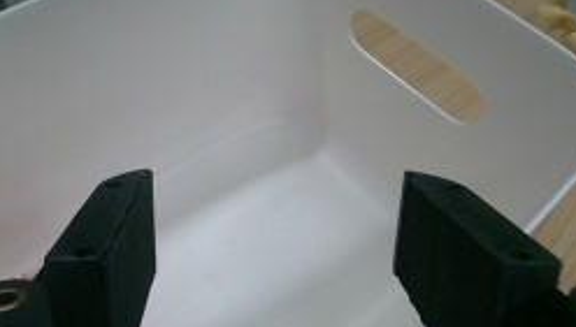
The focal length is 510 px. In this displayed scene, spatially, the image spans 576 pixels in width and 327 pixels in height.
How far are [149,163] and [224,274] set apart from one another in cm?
8.2

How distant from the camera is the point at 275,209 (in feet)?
1.024

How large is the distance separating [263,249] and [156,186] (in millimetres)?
77

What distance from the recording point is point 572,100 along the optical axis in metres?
0.204

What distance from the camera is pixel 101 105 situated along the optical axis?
249mm

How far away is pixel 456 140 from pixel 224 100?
136 mm

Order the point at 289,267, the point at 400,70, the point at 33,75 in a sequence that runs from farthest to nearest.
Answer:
the point at 400,70 → the point at 289,267 → the point at 33,75

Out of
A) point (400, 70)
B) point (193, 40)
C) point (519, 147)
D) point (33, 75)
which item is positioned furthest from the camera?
point (400, 70)

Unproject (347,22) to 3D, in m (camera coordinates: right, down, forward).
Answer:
(0.030, -0.075, 0.275)

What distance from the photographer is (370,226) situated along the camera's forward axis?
0.315 metres

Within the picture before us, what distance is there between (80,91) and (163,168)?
8.8 centimetres

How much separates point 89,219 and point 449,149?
0.220 metres

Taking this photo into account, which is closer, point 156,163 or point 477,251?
point 477,251

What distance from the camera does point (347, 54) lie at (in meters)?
0.287

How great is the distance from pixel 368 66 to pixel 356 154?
2.48 inches

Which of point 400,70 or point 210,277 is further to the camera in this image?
point 400,70

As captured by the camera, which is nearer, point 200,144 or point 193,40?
point 193,40

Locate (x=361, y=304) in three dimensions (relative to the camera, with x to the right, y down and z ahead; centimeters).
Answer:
(4.0, 8.0, 28.7)

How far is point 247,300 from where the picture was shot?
0.279 m

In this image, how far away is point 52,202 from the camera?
10.50 inches

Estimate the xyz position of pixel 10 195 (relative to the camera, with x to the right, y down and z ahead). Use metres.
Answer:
(-0.142, 0.017, 0.242)

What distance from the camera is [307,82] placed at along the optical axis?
318mm

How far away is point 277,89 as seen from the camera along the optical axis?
0.327 meters
